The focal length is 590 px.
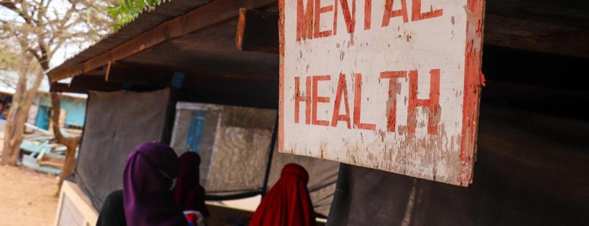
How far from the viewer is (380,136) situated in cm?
152

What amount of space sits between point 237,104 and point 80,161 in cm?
271

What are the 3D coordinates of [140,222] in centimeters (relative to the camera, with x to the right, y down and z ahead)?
(-93, 66, 358)

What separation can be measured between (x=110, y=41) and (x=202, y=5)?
6.16 feet

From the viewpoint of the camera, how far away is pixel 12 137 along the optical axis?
18.3 meters

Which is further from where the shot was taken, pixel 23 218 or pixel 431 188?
pixel 23 218

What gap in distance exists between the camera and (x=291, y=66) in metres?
1.89

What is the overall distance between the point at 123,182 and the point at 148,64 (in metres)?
2.09

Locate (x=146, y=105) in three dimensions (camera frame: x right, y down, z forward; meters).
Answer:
(-1.42, -0.07, 5.71)

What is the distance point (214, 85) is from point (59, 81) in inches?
212

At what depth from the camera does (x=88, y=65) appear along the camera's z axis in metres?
6.49

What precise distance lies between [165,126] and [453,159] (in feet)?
13.7

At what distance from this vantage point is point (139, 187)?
3.68 meters

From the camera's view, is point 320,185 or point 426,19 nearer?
point 426,19

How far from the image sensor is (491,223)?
1.93 m

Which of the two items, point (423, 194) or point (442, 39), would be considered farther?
point (423, 194)

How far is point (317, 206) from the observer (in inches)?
291

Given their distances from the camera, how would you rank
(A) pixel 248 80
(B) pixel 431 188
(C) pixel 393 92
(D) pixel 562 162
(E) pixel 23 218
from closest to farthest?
(C) pixel 393 92
(D) pixel 562 162
(B) pixel 431 188
(A) pixel 248 80
(E) pixel 23 218

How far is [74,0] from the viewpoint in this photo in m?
15.1

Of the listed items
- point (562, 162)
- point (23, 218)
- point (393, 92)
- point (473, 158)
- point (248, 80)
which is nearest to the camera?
point (473, 158)

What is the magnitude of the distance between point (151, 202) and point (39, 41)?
11798 millimetres

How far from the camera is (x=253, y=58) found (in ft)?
14.6

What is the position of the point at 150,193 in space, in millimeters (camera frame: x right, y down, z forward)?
(-896, 499, 3705)
